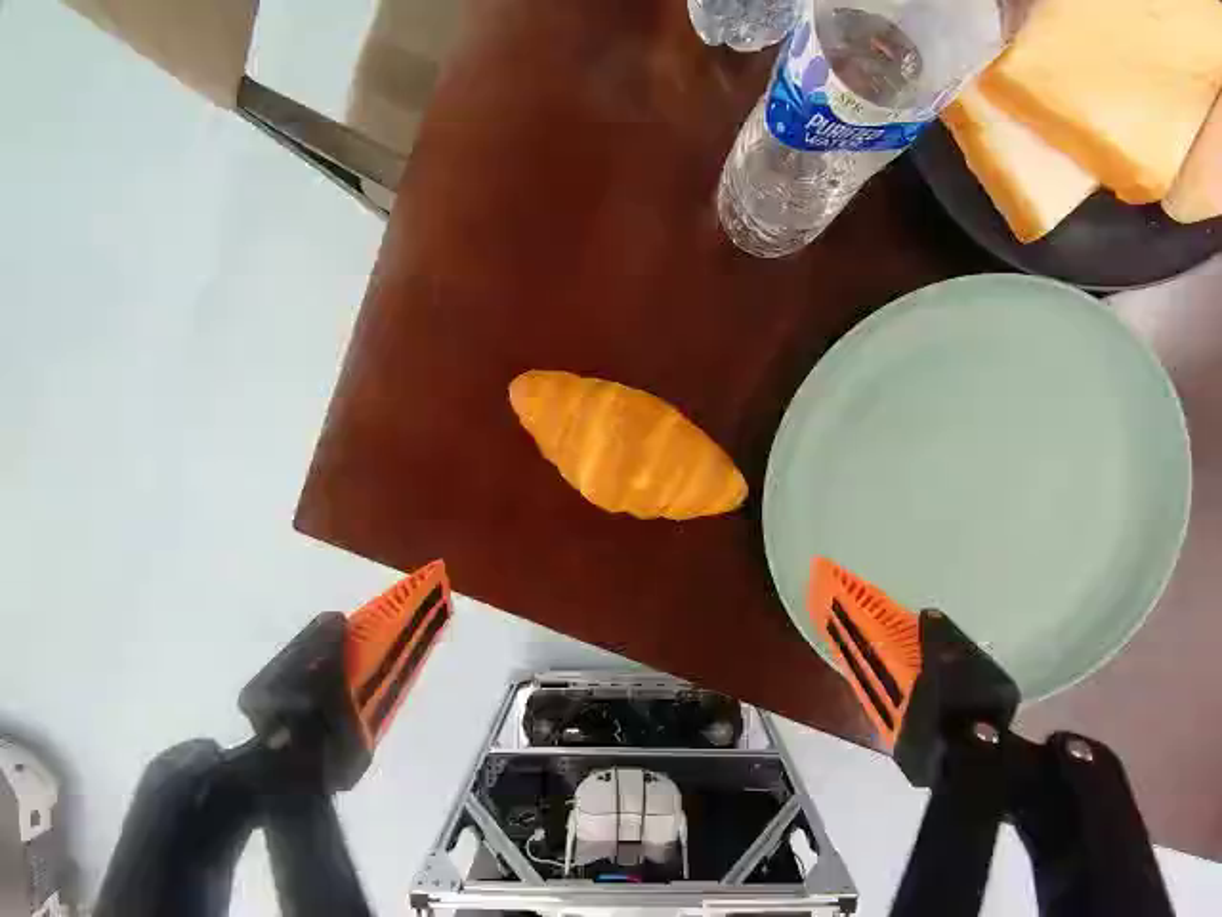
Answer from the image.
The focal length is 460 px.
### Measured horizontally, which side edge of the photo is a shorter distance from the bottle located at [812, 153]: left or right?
right

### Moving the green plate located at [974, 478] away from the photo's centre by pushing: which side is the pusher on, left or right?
left

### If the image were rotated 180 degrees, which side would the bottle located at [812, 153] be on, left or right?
left

